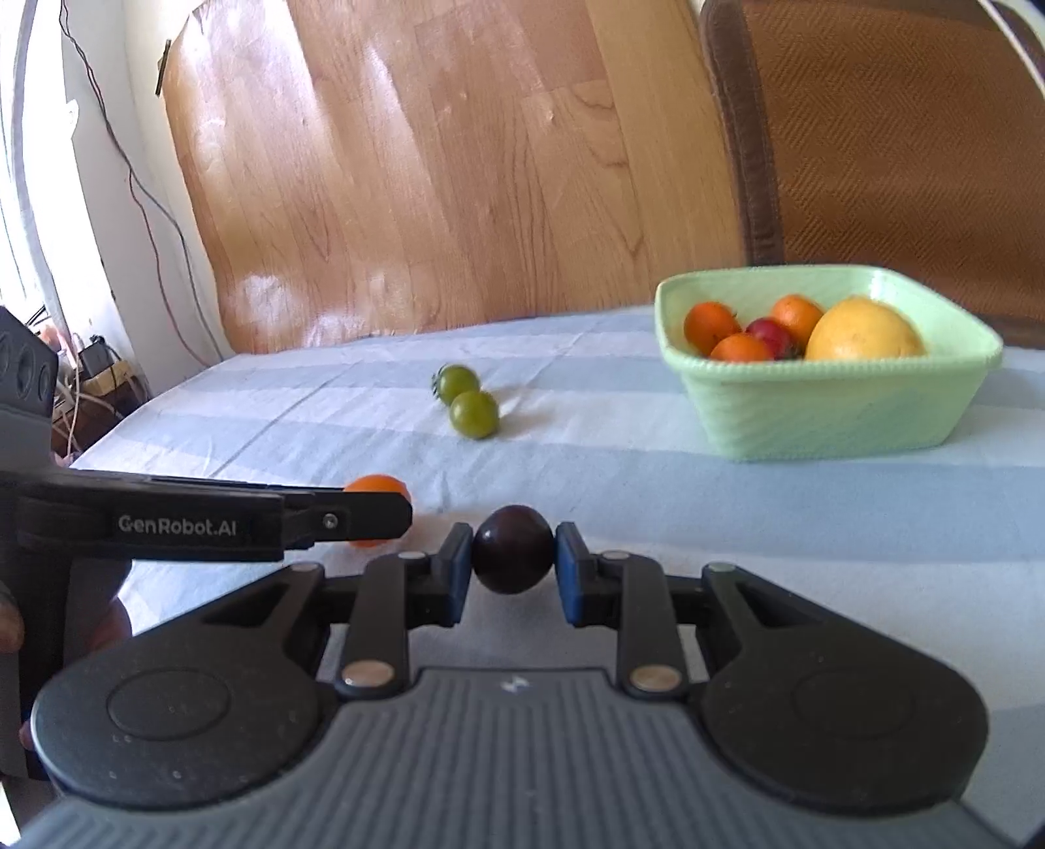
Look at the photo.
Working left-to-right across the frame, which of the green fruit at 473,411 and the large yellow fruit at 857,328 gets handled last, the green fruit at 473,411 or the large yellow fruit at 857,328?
the large yellow fruit
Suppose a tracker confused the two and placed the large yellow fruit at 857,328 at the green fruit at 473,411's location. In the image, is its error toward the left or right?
left
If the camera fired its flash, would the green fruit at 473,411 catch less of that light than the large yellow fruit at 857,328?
yes
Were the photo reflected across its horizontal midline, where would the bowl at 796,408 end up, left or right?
right
